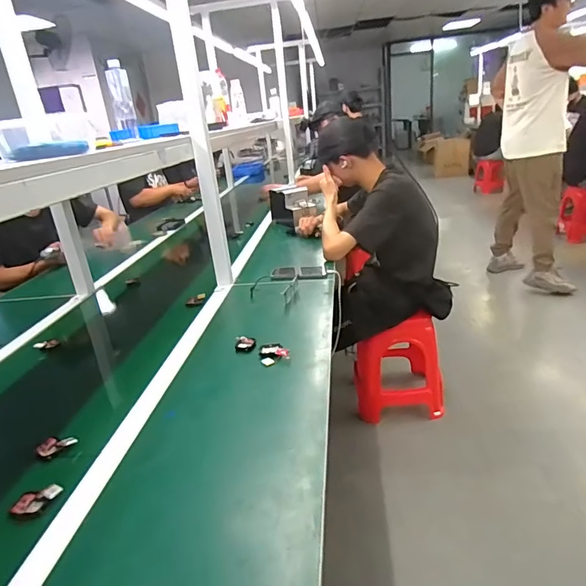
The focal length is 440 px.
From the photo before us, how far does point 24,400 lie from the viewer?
1290 millimetres

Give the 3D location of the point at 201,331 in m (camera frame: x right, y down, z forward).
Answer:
(-0.207, 0.087, 0.996)

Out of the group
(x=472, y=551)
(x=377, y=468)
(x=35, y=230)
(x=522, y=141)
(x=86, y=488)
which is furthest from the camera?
(x=522, y=141)

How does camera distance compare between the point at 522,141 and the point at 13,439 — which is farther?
the point at 522,141

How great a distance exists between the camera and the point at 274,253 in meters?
1.472

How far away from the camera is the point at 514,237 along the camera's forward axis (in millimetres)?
2482

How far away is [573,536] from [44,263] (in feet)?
5.619

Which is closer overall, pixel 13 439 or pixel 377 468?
pixel 13 439

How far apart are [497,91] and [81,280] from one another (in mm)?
2275

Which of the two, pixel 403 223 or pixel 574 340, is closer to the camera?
pixel 403 223

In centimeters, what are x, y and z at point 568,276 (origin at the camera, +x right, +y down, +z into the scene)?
(140.8, -8.5, 226.0)

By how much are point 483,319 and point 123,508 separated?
2.148 metres

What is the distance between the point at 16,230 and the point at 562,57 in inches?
95.34

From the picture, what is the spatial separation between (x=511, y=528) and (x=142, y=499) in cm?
98.6

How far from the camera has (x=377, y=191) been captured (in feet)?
4.458

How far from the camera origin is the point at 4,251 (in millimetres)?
1558

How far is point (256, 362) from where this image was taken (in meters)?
0.842

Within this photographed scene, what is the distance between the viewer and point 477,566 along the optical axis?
1.085 m

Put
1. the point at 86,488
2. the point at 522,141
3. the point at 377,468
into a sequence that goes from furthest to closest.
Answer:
the point at 522,141 > the point at 377,468 > the point at 86,488

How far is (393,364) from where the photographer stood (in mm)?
1857

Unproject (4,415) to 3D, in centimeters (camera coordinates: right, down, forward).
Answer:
(-78.1, 33.3, 119.9)

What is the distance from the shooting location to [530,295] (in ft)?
7.710

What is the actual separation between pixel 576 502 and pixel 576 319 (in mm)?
1149
